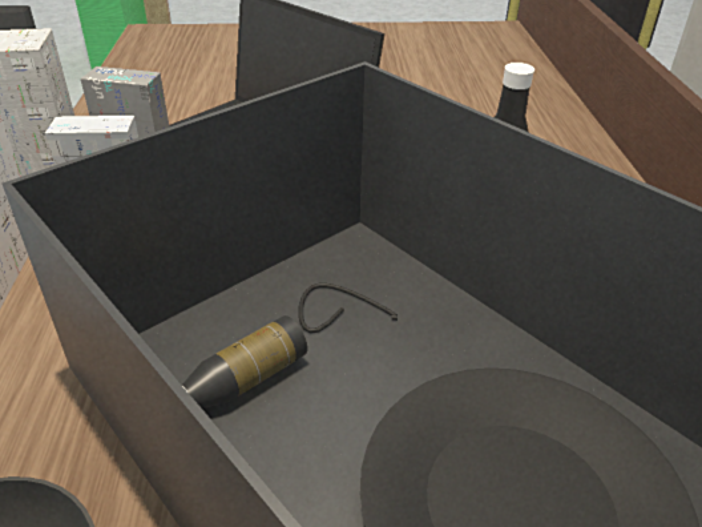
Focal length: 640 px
> Report the depth value at the bottle @ x=246, y=363.
603 millimeters
> What's the camera-distance offset of the surface at x=346, y=298 beyond the surface at x=462, y=518?
208 millimeters
> How far are the box @ x=27, y=91 and the bottle @ x=246, y=363 from each other?
453 millimeters
> The surface at x=339, y=221 farther than the surface at x=644, y=197 by?
295 millimeters
> How far apart are the surface at x=339, y=221 and the surface at x=644, y=197 in real space, point to point?
389 millimeters
> I need the actual distance from the surface at x=182, y=256 to the surface at x=346, y=298, not the on-screen one.
189 millimeters
> Compare the depth of the box @ x=27, y=91 and the surface at x=97, y=261; which is closer to the camera?
The surface at x=97, y=261
> Is the surface at x=209, y=338 nearer than 300 millimeters to the camera or not? Write 1 for yes and 0 for no.
0
